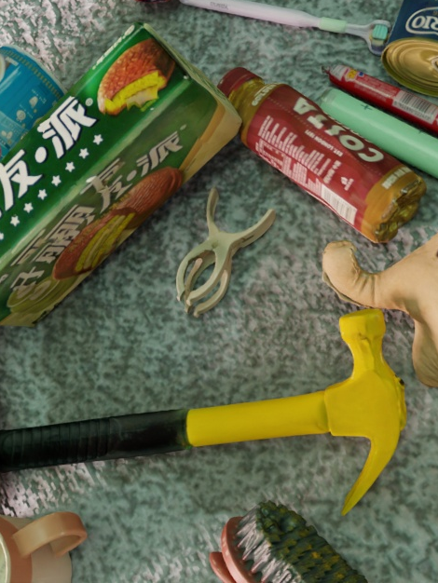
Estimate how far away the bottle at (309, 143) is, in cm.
63.9
